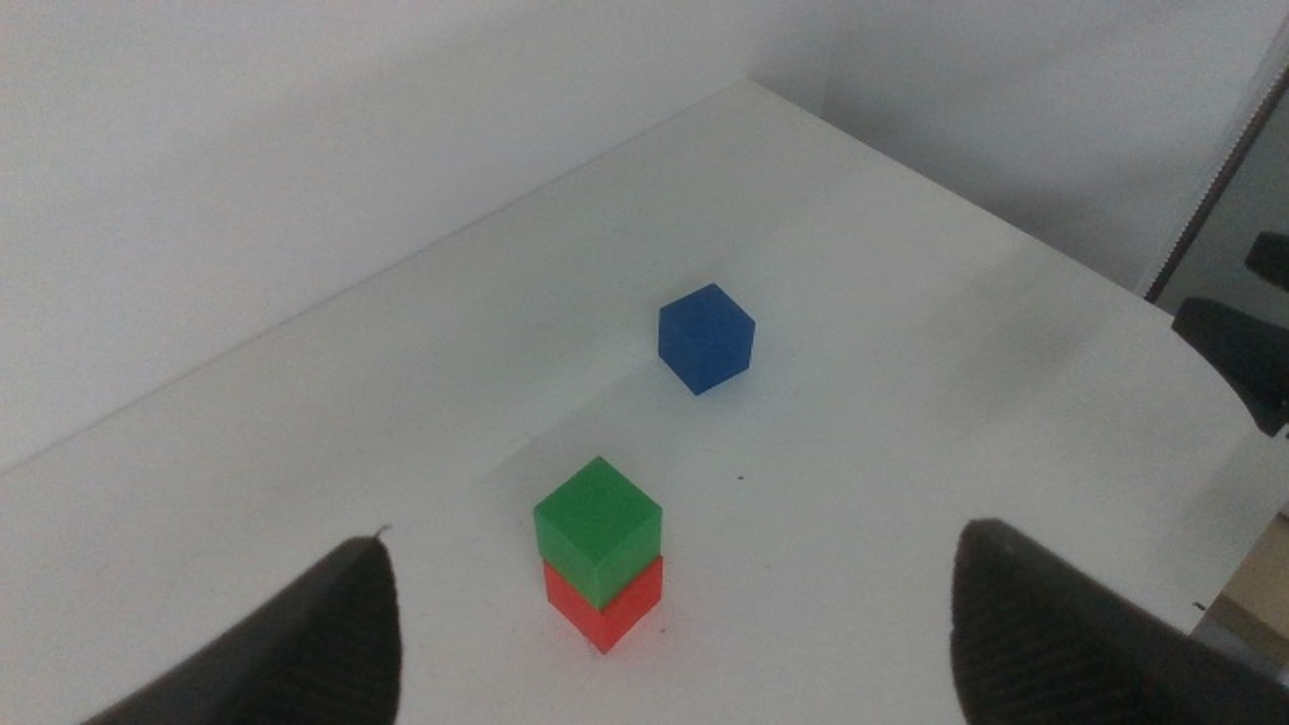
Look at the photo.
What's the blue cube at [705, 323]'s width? ~74 millimeters
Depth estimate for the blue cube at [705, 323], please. ~662 millimeters
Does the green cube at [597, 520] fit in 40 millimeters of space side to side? no
